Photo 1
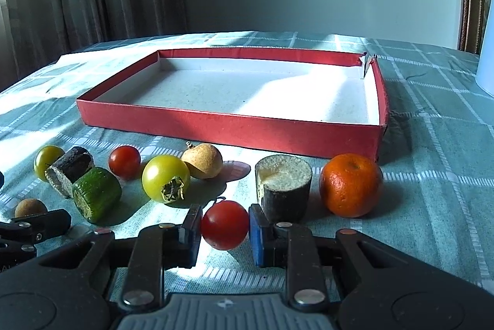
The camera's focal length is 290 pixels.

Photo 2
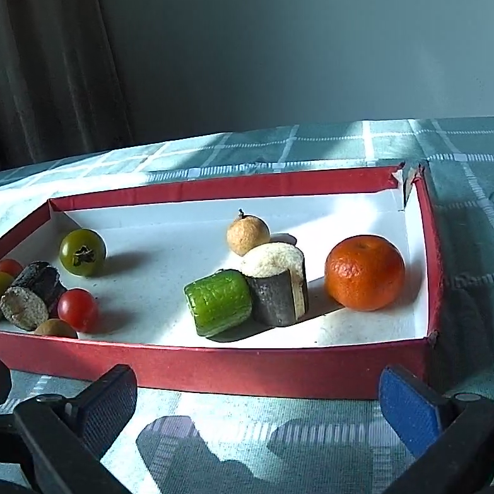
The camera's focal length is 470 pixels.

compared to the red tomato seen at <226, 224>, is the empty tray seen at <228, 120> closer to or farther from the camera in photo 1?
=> Farther
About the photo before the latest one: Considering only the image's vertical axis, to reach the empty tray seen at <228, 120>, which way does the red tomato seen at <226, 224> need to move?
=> Up
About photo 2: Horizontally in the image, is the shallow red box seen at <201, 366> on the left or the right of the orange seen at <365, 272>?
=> Left
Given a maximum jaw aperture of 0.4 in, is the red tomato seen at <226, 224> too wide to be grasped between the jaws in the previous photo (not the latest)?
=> Yes
